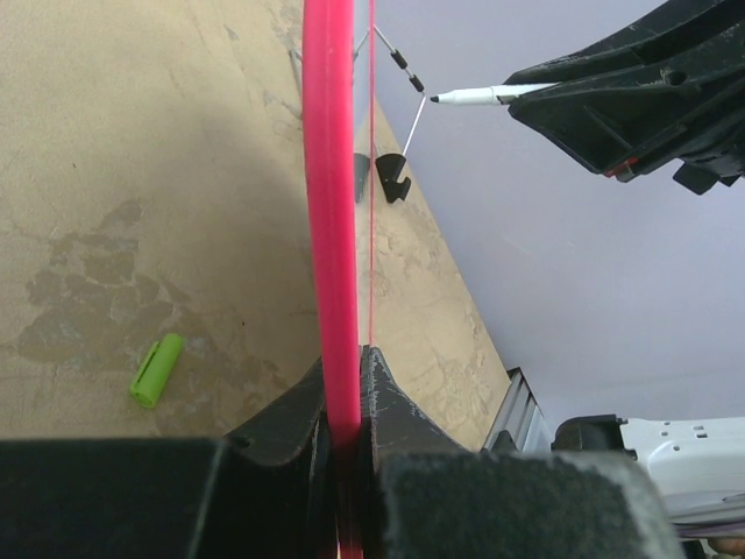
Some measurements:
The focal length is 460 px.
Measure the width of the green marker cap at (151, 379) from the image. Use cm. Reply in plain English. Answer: The green marker cap at (151, 379) is approximately 1.4 cm in width.
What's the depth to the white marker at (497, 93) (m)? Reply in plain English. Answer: The white marker at (497, 93) appears at a camera distance of 0.237 m.
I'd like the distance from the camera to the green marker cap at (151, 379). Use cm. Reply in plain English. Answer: Relative to the camera, the green marker cap at (151, 379) sits at a depth of 23.3 cm.
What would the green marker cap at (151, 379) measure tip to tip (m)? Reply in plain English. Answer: Measured along its longest side, the green marker cap at (151, 379) is about 0.041 m.
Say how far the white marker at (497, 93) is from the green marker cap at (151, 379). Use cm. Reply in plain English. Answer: The distance from the white marker at (497, 93) to the green marker cap at (151, 379) is 23.3 cm.
